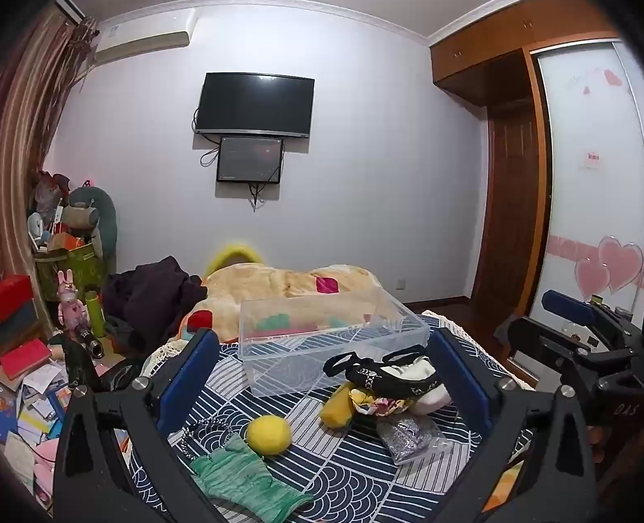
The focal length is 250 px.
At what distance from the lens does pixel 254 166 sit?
4.604 ft

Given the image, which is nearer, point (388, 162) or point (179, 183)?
point (179, 183)

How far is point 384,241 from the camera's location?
1860 millimetres

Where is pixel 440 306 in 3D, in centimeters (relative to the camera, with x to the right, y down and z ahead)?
(112.8, 42.8, 218.8)

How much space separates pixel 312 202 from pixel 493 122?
1.966 metres

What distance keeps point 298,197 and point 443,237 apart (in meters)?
1.308

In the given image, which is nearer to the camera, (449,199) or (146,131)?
(146,131)

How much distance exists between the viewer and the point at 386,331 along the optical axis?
1.415 feet

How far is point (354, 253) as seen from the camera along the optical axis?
1815mm

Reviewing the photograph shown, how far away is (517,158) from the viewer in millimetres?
1547

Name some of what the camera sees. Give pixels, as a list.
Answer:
- small red-and-white label (593, 157)

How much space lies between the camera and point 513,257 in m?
1.702

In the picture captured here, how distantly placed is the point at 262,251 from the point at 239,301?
883 millimetres

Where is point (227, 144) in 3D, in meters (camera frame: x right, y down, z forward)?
(-0.571, -0.702, 1.321)

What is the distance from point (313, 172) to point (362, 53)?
109.3 centimetres

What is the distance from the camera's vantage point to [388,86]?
1557 millimetres

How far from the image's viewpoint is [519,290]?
163.1 cm

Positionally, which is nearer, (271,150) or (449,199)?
(271,150)
